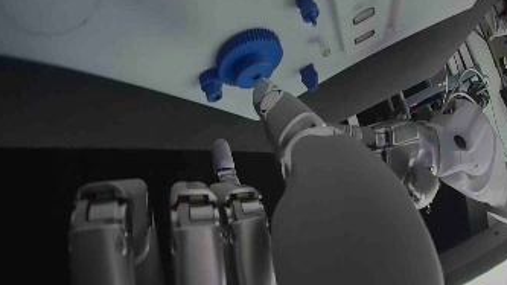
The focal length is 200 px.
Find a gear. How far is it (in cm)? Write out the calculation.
Position in the image: (245, 57)
Opposite edges: (220, 76), (278, 39)
Apparent size = √((278 - 220)² + (76 - 39)²) = 69 px
Real size ≈ 5.6 cm
Depth = focal length × real size / apparent size = 200 × 5.6 / 69 = 16.2 cm
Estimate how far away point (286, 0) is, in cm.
13.5
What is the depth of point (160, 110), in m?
0.20
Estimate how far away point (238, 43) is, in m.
0.15
